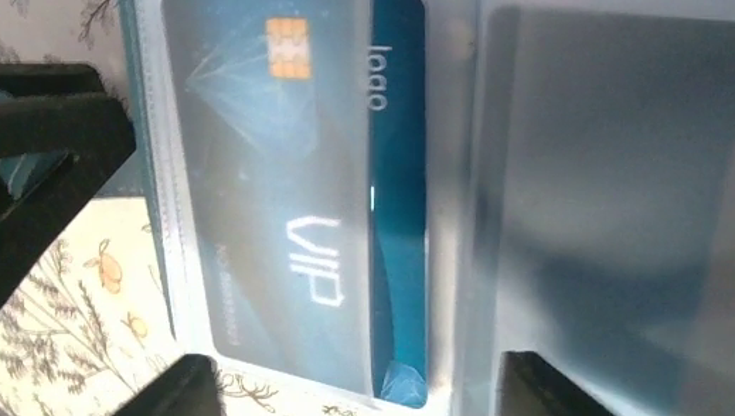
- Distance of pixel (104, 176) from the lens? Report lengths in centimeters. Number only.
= 14.2
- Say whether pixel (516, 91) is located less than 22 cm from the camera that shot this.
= Yes
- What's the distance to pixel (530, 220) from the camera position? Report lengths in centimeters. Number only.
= 10.3
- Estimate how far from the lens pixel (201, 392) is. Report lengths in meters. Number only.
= 0.079
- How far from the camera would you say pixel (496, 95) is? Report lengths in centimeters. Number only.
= 9.5
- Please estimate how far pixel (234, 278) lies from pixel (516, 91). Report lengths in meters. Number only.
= 0.073
